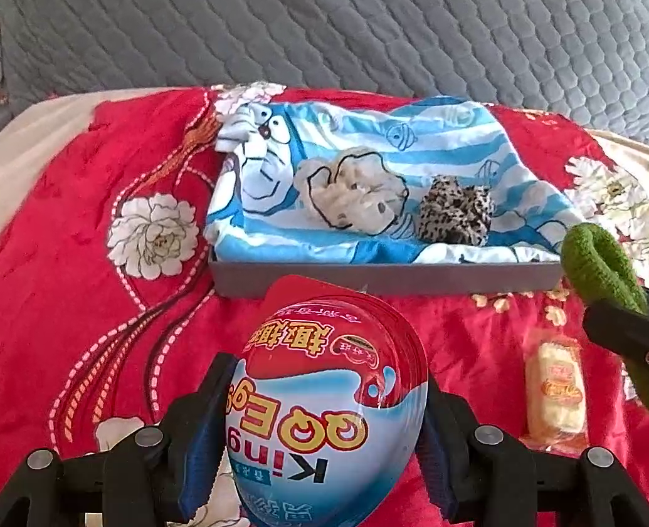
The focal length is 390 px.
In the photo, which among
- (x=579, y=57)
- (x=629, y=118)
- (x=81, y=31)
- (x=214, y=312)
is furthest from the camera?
(x=629, y=118)

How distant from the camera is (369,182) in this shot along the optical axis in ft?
1.129

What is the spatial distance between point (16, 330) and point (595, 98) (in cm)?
101.4

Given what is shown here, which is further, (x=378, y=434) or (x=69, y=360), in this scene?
(x=69, y=360)

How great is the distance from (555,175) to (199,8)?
1.929ft

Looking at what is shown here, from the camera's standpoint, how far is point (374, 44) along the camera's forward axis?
1.870ft

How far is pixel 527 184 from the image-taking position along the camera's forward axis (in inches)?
13.38

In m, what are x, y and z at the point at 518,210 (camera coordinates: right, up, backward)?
(0.190, 0.051, -0.343)

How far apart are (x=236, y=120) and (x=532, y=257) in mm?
316

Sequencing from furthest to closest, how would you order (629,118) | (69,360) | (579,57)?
(629,118) > (579,57) > (69,360)

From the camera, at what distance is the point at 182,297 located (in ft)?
0.946

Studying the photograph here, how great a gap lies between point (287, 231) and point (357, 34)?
1.390 ft

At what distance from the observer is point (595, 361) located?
25.1 cm

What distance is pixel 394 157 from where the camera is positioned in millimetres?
426

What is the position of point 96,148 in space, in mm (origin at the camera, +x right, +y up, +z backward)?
(-270, 136, -388)

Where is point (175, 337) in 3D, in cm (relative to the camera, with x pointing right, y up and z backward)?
(-10.7, -5.3, -26.0)

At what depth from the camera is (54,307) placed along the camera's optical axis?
0.804 ft

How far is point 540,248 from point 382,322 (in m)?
0.268

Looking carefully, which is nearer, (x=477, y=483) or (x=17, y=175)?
(x=477, y=483)

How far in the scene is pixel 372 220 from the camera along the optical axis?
0.320 metres

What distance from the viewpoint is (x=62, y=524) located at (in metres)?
0.050

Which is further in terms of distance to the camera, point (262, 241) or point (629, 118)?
point (629, 118)

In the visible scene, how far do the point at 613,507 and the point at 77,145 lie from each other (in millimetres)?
541
